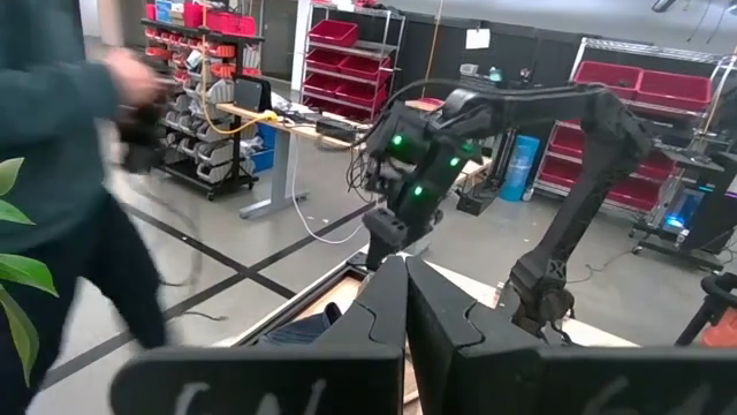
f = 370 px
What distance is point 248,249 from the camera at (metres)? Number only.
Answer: 2.483
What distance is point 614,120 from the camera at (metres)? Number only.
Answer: 0.512
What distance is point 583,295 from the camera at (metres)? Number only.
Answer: 2.654
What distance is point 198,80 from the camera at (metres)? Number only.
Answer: 2.716
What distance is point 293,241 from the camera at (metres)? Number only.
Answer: 2.682
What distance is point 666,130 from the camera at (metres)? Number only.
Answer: 3.625
